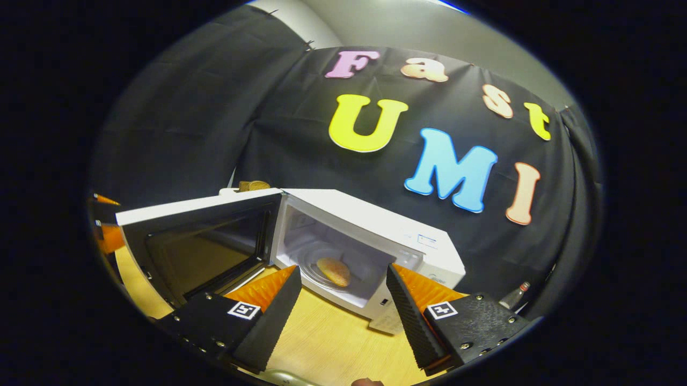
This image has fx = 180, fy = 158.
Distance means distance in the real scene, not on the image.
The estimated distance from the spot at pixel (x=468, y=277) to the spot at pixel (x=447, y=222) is 30 cm.
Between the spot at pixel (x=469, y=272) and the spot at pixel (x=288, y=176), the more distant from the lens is the spot at pixel (x=288, y=176).
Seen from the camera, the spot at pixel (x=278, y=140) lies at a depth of 81 cm.
